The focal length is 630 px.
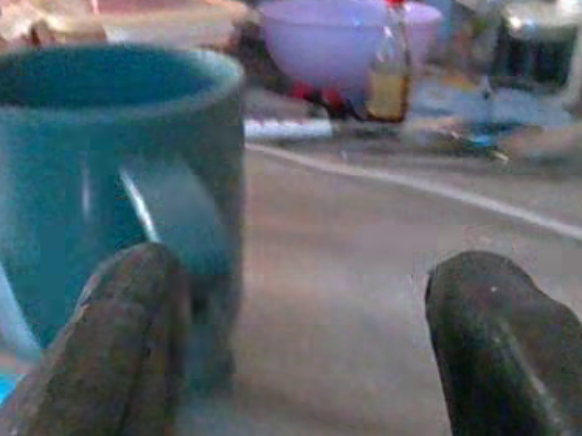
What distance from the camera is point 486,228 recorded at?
28.7 centimetres

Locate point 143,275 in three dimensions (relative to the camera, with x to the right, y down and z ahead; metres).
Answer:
(-0.020, 0.008, 0.083)

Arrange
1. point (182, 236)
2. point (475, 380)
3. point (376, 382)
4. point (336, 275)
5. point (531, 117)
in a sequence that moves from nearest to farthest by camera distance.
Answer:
point (475, 380)
point (182, 236)
point (376, 382)
point (336, 275)
point (531, 117)

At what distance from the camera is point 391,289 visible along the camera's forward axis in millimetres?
235

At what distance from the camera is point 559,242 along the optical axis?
0.903ft

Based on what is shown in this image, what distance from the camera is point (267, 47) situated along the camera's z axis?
0.462 metres

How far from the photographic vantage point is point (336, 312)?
0.218 m

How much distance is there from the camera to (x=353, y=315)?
21.7cm

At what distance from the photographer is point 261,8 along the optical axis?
0.513 m

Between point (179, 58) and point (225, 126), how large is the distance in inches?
2.10

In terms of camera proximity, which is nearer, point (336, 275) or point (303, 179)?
point (336, 275)

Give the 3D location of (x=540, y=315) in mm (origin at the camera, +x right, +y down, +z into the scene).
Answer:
(29, 12, 75)

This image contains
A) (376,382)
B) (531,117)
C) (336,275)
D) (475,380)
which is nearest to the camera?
(475,380)

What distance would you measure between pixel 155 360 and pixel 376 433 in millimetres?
110

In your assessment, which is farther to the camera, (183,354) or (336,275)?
(336,275)

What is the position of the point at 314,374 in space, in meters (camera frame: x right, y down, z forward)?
(0.007, 0.047, 0.187)

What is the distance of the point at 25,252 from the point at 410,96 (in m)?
0.327

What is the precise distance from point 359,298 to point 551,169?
183 millimetres

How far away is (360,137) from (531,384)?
13.23 inches

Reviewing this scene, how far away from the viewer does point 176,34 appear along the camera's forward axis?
0.404 meters

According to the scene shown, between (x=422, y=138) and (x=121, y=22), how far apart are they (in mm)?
201

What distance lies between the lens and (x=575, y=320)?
3.02 inches
